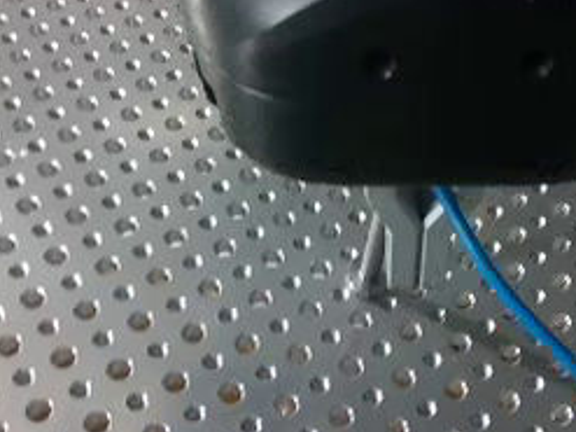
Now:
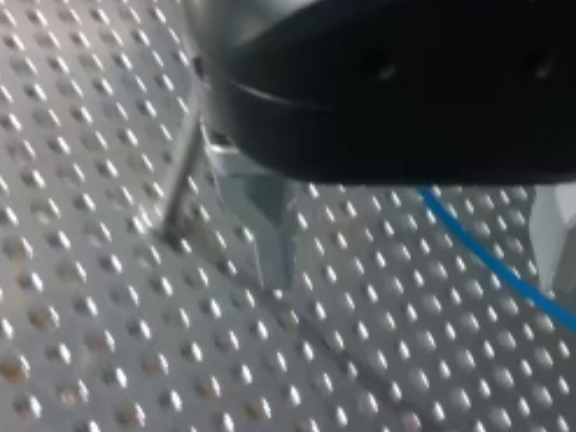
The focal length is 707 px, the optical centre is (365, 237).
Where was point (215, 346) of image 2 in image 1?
[449, 398]
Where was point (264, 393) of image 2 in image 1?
out of view
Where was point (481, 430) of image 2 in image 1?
out of view
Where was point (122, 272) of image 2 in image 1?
[343, 342]
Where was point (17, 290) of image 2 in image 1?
[258, 384]
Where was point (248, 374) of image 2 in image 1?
[487, 420]
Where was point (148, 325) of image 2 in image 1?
[381, 391]
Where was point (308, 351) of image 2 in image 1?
[539, 382]
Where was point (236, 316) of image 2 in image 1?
[460, 362]
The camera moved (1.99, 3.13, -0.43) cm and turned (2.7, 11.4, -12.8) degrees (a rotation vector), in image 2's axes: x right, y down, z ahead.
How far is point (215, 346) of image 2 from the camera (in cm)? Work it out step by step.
Match in image 1: (449, 398)
Lens distortion: small
Corrected for the turn = (449, 398) rotated by (-2.7, -11.4, 12.8) degrees = (267, 433)
Parallax in y = 433 − 346 = 87 px
Pixels from centre = 433 − 237 = 196 px
Depth = (focal length × move down − pixels from centre × move ahead) / parallax = (707 × 3.13 − 196 × (-0.43)) / 87 = (2212.91 − (-84.28)) / 87 = 2297.19 / 87 = 26.4 cm
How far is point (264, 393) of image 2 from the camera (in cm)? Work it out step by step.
Match in image 1: out of view, so can't triangulate
Depth ≈ 26.5 cm
